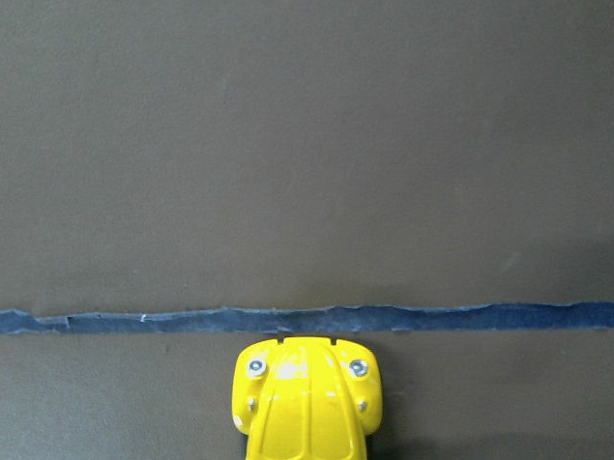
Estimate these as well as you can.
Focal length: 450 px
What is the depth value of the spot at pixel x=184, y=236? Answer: The spot at pixel x=184, y=236 sits about 0.146 m away.
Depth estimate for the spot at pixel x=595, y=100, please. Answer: Approximately 0.136 m.
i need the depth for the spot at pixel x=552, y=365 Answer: I'd estimate 0.155 m.
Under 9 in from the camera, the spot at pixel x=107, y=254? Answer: Yep.
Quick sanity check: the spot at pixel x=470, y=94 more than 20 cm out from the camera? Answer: Nope.
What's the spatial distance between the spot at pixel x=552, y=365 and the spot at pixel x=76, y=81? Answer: Straight line: 0.181 m.
